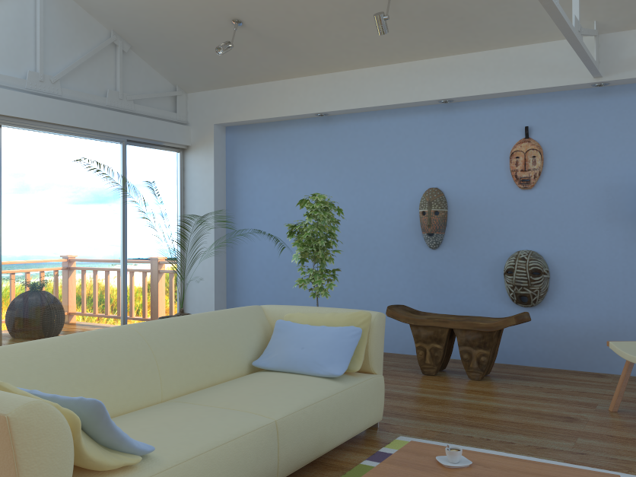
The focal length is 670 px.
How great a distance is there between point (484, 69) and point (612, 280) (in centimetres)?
192

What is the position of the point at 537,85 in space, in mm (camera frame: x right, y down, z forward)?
(1703, -1188, 5291)

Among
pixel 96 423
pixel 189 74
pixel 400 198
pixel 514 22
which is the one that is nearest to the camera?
pixel 96 423

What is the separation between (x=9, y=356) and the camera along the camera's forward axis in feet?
8.30

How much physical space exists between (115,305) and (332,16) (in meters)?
3.20

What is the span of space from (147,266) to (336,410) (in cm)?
388

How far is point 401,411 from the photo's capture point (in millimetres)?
4148

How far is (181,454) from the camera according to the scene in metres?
2.29

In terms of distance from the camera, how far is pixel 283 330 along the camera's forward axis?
3.77 meters

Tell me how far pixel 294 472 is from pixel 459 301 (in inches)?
121

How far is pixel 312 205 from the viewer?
5.03m

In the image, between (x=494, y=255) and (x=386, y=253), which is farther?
(x=386, y=253)

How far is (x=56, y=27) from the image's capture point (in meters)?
5.60

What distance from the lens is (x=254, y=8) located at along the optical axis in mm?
5450

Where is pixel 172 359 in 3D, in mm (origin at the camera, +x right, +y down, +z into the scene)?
(-688, 571, 3169)

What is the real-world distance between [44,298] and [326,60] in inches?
124

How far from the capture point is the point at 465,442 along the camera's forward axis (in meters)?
3.55

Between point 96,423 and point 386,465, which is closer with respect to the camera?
point 96,423

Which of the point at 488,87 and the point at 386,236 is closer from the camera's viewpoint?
the point at 488,87

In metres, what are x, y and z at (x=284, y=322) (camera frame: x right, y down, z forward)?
(-0.19, 0.48, 3.80)

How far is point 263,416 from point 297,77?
420 cm

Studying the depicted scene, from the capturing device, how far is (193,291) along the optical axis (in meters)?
6.98

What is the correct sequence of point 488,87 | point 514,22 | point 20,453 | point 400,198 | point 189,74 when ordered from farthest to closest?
point 189,74 → point 400,198 → point 488,87 → point 514,22 → point 20,453
